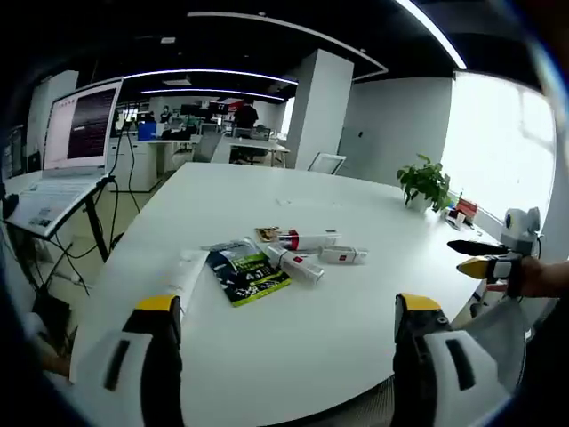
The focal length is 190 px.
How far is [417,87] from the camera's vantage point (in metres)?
1.960

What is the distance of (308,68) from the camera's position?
2.461 metres

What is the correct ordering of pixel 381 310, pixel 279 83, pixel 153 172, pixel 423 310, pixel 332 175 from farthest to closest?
pixel 279 83 → pixel 153 172 → pixel 332 175 → pixel 381 310 → pixel 423 310

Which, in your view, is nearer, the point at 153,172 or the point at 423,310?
the point at 423,310

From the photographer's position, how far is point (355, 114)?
3401 millimetres

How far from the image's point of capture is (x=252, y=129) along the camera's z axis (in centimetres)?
354.8

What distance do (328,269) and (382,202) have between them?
748 millimetres

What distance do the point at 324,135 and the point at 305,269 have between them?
299.2 centimetres

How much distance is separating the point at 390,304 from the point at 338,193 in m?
0.679

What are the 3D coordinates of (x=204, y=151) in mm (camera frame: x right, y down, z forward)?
(-945, -694, 1914)

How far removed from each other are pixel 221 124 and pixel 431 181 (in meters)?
5.099

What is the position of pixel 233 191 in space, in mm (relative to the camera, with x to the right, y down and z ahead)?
(-206, -79, 688)

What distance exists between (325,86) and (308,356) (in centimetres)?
325.8

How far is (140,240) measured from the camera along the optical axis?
32.3 cm

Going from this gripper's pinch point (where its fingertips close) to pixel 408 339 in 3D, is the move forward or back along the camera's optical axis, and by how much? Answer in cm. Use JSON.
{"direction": "back", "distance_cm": 6.4}

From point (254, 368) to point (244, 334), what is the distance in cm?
5.5

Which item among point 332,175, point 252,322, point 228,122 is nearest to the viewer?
point 252,322

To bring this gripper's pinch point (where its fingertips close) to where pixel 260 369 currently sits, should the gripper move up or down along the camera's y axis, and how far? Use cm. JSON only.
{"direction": "down", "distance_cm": 14.2}

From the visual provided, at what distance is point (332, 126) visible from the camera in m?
2.870

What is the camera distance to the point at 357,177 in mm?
3440

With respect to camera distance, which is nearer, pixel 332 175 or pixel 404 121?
pixel 332 175

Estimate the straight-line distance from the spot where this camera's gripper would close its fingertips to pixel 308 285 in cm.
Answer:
22.2

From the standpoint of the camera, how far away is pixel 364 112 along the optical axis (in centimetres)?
316.9

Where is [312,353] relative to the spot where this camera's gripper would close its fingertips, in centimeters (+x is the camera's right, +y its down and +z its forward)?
(3.6, 14.0, 7.5)

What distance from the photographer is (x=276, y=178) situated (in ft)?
3.154

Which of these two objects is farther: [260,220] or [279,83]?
[279,83]

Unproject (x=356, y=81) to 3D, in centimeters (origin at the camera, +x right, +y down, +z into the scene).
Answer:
(154.7, -297.0, 327.9)
